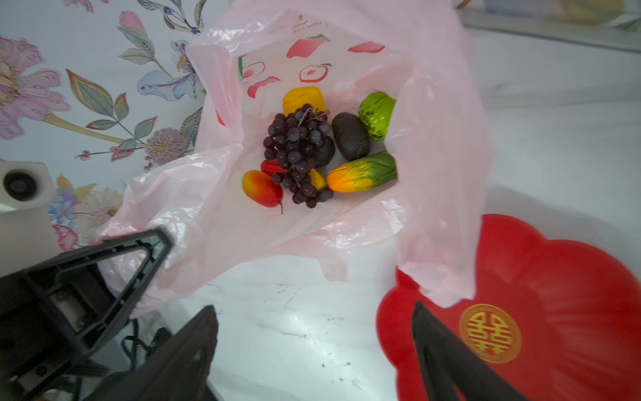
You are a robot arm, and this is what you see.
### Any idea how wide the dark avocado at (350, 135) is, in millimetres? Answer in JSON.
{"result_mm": 49}

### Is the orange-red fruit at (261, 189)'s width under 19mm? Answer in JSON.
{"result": false}

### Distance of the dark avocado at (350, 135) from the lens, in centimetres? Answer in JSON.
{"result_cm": 34.1}

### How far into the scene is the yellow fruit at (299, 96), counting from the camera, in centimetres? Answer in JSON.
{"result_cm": 37.1}

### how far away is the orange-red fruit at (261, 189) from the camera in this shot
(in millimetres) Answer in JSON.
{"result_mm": 358}

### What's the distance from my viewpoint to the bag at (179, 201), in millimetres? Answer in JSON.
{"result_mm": 163}

